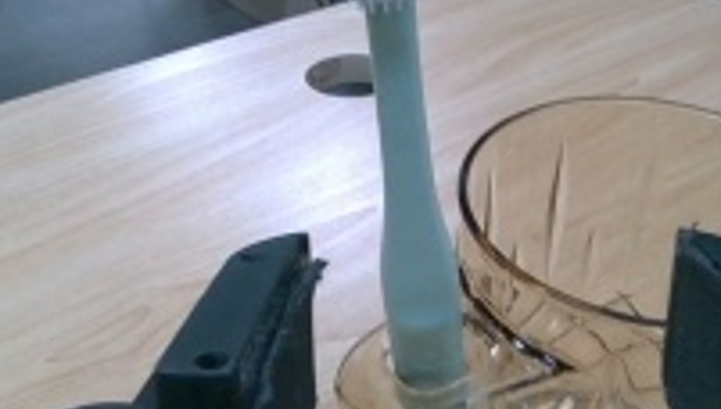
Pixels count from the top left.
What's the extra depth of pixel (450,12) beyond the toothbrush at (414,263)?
Around 36.2cm deeper.
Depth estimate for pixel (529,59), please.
Maybe 42.6cm.
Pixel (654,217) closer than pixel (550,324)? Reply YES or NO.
NO.
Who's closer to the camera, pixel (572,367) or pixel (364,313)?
Pixel (572,367) is closer.
